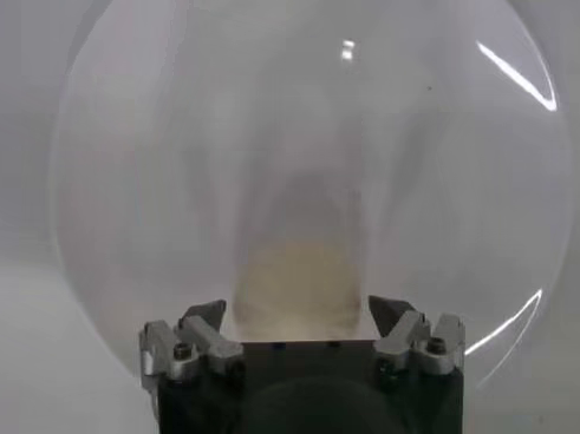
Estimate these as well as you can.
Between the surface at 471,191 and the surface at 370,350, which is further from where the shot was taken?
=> surface at 471,191
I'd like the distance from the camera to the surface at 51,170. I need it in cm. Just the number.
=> 24.2
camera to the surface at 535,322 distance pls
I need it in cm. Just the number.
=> 27.9
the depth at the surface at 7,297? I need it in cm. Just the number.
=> 25.0
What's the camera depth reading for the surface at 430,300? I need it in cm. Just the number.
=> 26.9
